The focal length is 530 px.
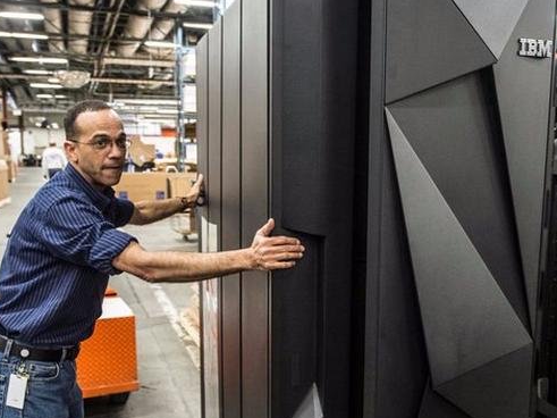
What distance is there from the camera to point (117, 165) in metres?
2.24

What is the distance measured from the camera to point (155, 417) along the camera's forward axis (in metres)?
3.93

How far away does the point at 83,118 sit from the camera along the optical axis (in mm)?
2158

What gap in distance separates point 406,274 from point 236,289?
75 cm

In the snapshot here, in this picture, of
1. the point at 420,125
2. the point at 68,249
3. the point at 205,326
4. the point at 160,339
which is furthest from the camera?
the point at 160,339

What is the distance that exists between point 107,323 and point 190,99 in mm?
6627

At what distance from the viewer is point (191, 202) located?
253cm

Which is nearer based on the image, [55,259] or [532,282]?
[532,282]

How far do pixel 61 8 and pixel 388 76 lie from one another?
525 inches

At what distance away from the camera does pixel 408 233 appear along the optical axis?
1254 mm

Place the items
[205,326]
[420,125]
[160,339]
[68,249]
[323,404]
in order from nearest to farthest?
[420,125] < [323,404] < [68,249] < [205,326] < [160,339]

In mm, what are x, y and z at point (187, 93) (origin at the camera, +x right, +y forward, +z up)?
(-1630, 9856, 2091)

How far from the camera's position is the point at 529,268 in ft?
4.51

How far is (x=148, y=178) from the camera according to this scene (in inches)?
429

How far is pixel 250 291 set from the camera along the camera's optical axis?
5.49 ft

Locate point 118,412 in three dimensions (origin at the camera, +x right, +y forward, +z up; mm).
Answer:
(-1153, 4003, -1478)

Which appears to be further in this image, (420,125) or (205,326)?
(205,326)

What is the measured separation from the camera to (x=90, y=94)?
99.4 ft

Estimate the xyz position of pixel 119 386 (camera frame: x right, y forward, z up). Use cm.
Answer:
(-113, 396, -128)

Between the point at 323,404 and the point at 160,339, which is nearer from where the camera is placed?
the point at 323,404

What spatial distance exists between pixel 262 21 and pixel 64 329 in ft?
4.96

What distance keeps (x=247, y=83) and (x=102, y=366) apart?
303 cm

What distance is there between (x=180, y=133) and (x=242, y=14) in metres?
9.58
